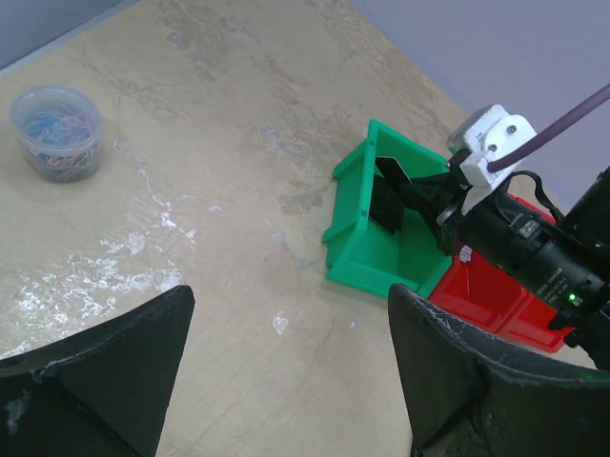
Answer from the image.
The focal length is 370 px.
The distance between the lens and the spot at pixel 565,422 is 5.3 cm.
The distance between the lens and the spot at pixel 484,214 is 31.2 cm.
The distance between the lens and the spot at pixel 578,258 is 27.7 cm.
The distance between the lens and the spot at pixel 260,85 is 46.3 cm.
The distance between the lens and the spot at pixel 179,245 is 34.8 cm.
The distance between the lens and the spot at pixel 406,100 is 59.4 cm.
